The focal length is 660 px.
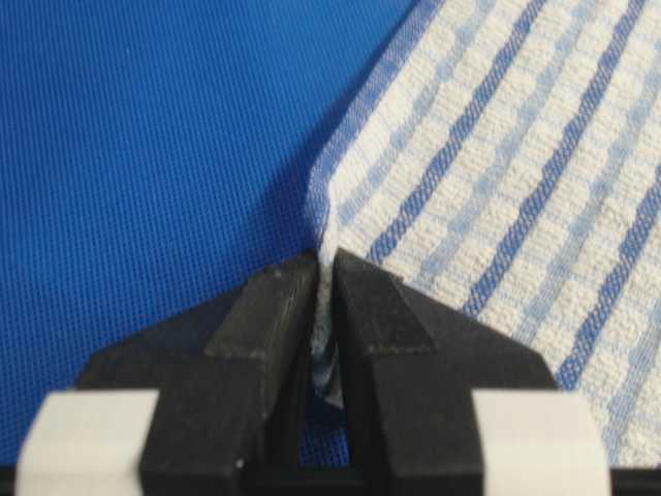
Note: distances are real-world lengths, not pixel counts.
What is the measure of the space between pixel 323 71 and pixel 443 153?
0.04 metres

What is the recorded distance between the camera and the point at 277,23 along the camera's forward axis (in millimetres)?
196

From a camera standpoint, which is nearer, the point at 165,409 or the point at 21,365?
the point at 165,409

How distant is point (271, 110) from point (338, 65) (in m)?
0.02

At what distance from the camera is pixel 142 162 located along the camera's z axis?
0.18 meters

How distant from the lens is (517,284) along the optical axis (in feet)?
0.54

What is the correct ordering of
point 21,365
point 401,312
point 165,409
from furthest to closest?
point 21,365 → point 401,312 → point 165,409

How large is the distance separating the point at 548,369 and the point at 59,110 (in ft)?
0.50

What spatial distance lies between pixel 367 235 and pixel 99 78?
9.1 cm

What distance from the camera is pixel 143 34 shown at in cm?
19.4

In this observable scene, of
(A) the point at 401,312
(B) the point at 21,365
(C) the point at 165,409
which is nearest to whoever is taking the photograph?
(C) the point at 165,409

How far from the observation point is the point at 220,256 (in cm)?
17.2

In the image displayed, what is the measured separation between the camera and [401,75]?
18.2cm

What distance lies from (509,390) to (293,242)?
93 millimetres

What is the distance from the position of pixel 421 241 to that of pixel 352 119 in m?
0.04

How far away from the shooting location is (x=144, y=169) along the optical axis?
180mm

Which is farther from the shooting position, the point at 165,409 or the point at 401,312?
the point at 401,312

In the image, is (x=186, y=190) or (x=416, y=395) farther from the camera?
(x=186, y=190)

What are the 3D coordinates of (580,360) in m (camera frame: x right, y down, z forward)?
(0.064, 0.028, 0.160)

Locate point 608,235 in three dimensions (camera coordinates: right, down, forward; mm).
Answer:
(76, -3, 171)

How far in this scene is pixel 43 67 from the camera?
19.1 cm

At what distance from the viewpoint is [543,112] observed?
18.2 centimetres

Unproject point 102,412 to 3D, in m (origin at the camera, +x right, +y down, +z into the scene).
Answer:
(-0.029, 0.023, 0.088)
